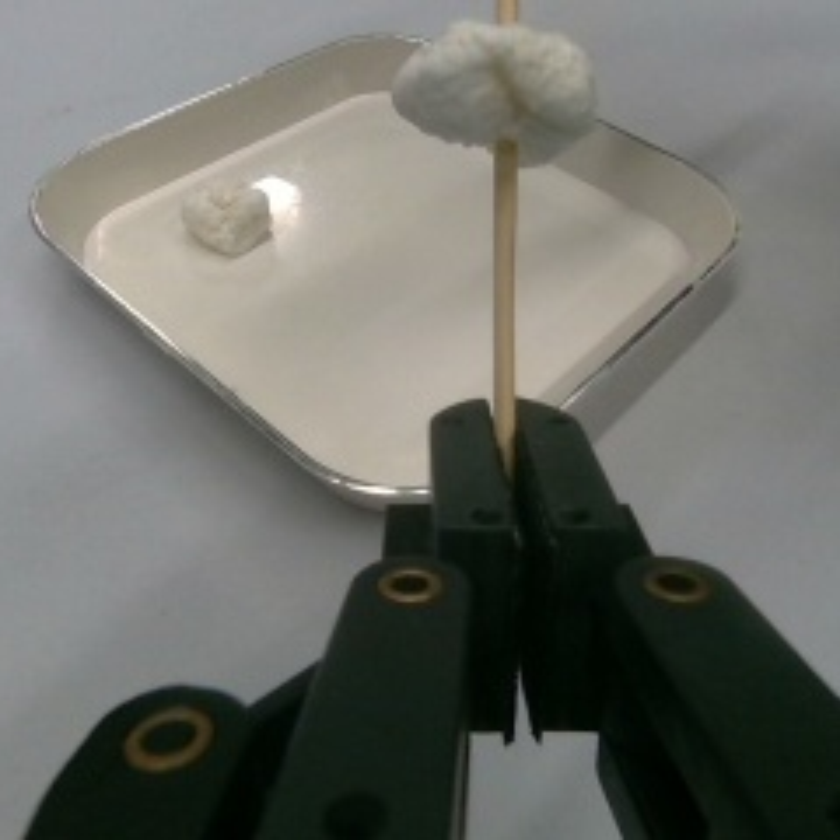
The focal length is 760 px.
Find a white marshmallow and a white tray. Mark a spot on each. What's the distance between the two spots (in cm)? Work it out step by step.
White marshmallow: at (225, 211), depth ≈ 20.3 cm
White tray: at (330, 327), depth ≈ 19.4 cm
Difference in the image plane ≈ 4.4 cm
Depth difference = 20.3 - 19.4 = 0.9 cm
Total distance = sqrt(difference in the image plane^2 + depth difference^2) = sqrt(4.4^2 + 0.9^2) = 4.5 cm
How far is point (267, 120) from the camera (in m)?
0.24
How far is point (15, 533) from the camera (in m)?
0.15
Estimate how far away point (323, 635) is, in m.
0.14
